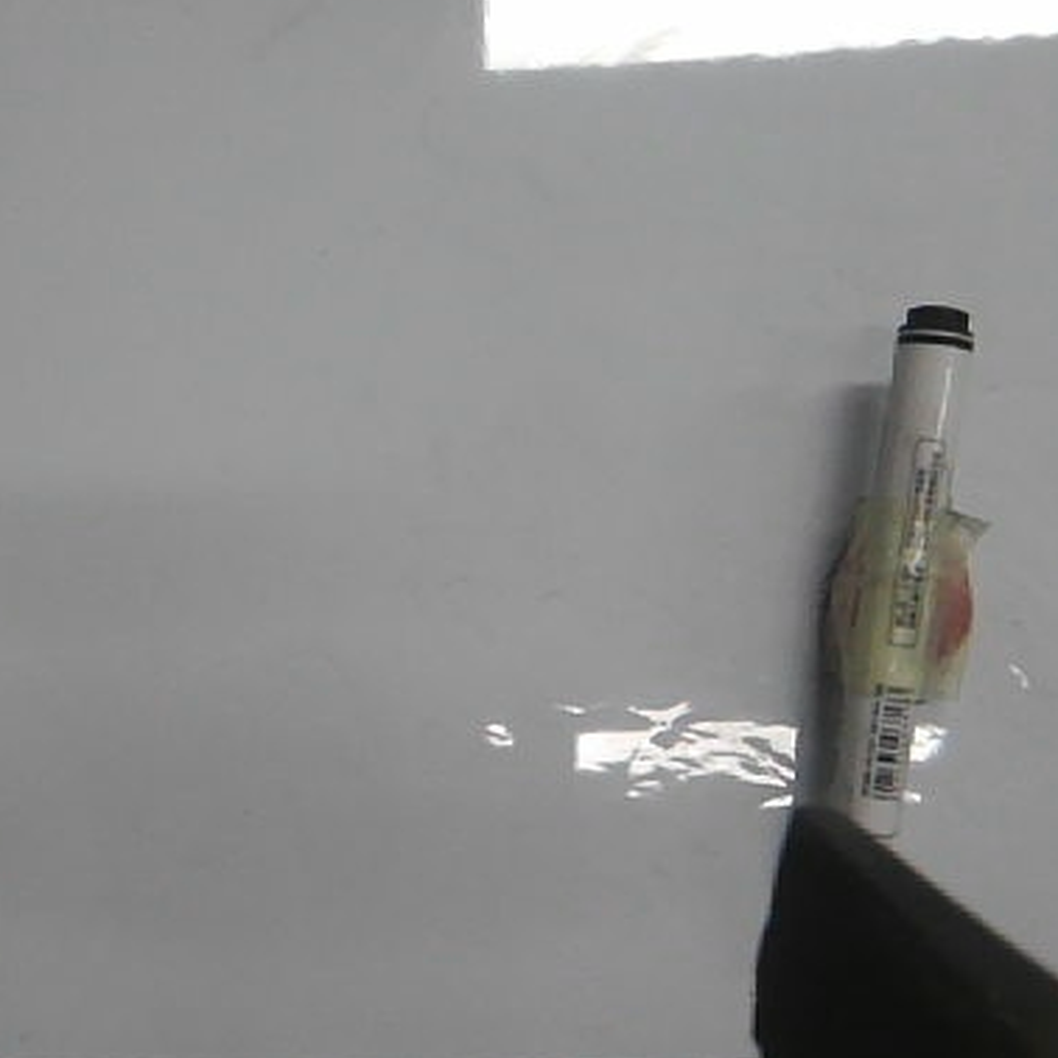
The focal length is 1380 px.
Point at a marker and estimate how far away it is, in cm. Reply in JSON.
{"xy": [897, 622], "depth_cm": 28.8}
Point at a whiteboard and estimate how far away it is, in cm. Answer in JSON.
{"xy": [205, 421], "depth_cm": 32.1}
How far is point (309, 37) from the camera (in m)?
0.327
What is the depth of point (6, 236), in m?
0.325
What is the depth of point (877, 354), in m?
0.319
